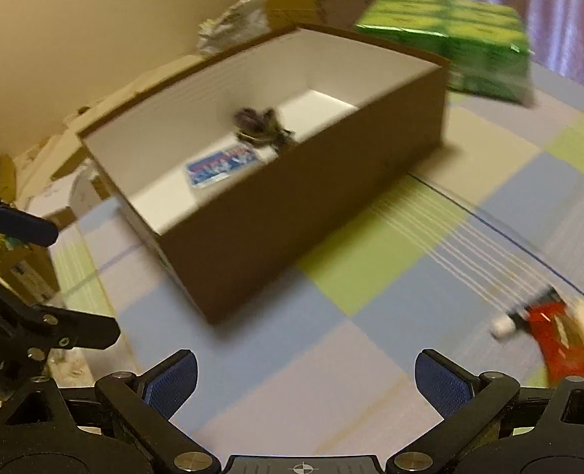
- pixel (396, 430) observed depth (m): 0.234
- pixel (366, 37)–pixel (24, 294) distance (m): 0.852
- measured depth of pixel (410, 217) (m): 0.365
- pixel (24, 294)/pixel (181, 175) closer to camera: pixel (181, 175)
- distance from pixel (396, 430) to pixel (181, 175) (m): 0.388
- depth order pixel (565, 94) vs pixel (366, 37) - farther: pixel (565, 94)
- direct distance pixel (315, 441)–pixel (565, 94) (m): 0.658
- pixel (315, 441) depth (m): 0.238
